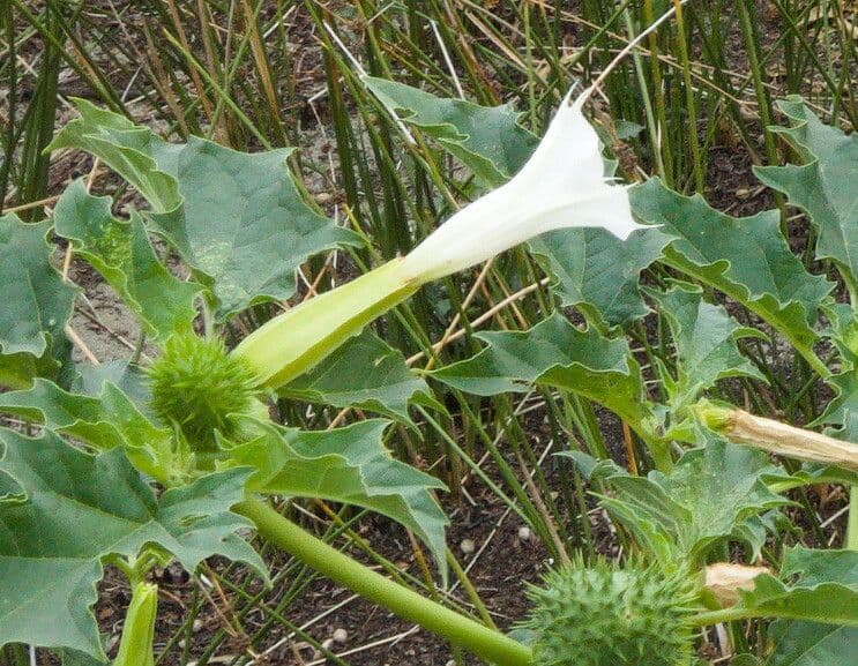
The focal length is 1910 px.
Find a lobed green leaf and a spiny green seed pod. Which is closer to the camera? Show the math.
Lobed green leaf: pixel (214, 207), depth ≈ 41.3 cm
Spiny green seed pod: pixel (202, 390), depth ≈ 36.1 cm
Compare the depths: 36.1 < 41.3
Closer to the camera: spiny green seed pod
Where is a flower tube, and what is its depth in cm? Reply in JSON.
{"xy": [454, 248], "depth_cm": 38.2}
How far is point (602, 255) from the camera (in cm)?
42.8
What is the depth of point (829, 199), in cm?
44.9
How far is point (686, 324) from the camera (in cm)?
40.4
